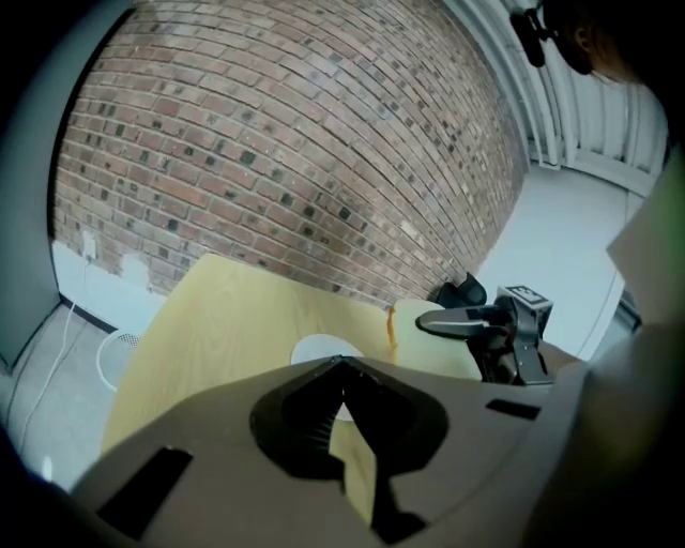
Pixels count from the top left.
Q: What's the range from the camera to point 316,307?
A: Roughly 39.2 centimeters.
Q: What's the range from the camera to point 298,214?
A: Roughly 54.7 centimeters.
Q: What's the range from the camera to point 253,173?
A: Roughly 43.2 centimeters.
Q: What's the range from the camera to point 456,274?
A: Roughly 109.1 centimeters.
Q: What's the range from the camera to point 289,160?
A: Roughly 45.0 centimeters.
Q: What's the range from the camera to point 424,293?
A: Roughly 104.1 centimeters.
